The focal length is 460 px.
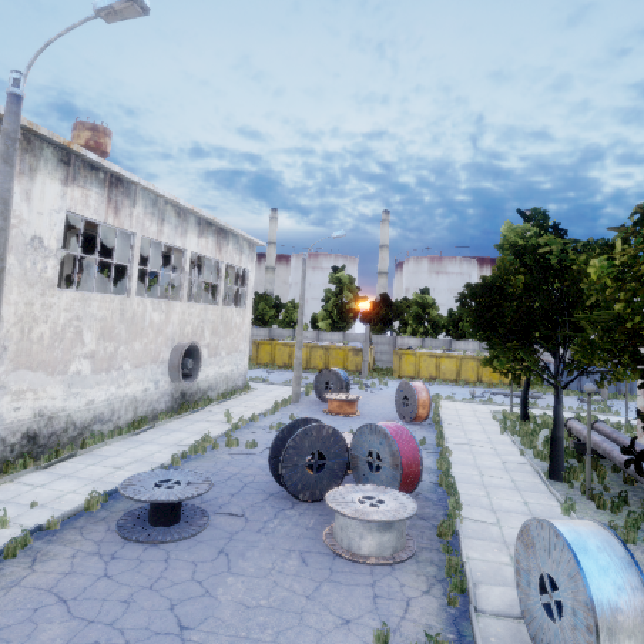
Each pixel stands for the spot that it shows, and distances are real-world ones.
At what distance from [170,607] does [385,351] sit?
142 ft

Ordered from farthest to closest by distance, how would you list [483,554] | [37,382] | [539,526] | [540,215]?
[540,215]
[37,382]
[483,554]
[539,526]

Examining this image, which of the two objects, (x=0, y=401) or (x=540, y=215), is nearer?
(x=0, y=401)

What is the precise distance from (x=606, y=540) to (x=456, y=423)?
17.6 meters

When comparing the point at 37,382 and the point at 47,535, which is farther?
the point at 37,382

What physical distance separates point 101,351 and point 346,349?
28762mm

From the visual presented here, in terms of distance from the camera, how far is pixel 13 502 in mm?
11792

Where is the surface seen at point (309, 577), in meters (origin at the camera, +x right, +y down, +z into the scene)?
(-0.22, 4.85, 9.23)

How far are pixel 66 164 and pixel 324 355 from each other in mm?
32096

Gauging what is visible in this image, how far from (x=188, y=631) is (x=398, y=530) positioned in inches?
180

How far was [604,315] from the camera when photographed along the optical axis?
16.1 ft

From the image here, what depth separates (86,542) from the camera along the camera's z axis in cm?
1008

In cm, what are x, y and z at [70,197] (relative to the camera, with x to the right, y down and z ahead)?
(-834, -418, 1491)

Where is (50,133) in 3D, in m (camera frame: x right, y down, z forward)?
(-8.16, -5.71, 13.34)

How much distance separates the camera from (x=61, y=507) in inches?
458

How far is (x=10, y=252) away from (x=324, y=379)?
717 inches

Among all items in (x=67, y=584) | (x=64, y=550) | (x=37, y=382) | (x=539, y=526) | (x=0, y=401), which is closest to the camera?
(x=539, y=526)

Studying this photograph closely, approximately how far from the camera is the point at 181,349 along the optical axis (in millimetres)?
21812

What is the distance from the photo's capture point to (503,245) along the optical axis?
83.1 ft

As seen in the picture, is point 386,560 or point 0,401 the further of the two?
point 0,401

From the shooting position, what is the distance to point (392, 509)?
34.2ft

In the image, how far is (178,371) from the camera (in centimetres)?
2145

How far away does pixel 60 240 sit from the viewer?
14.7 meters
